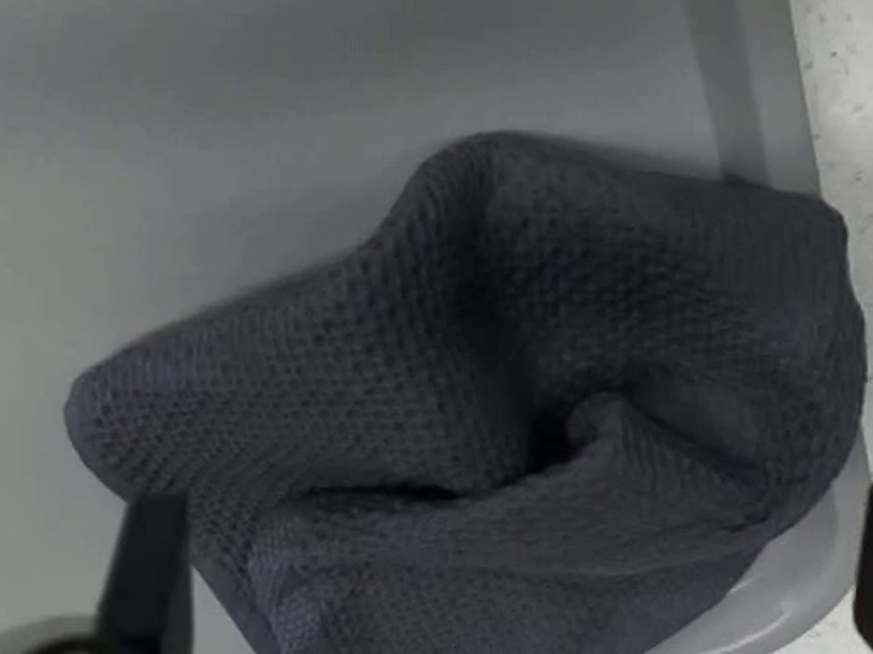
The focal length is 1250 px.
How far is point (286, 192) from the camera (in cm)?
32.8
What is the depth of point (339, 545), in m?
0.360
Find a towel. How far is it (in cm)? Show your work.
Location: (486, 376)
Opposite edges: (221, 601), (841, 217)
Size in pixels = √((841 − 221)² + (601 − 217)²) = 729 px
Physical size ≈ 20.9 cm
Distance from the camera = focal length × physical size ÷ size in pixels = 1250 × 20.9 ÷ 729 = 35.8 cm
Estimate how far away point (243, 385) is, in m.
0.339
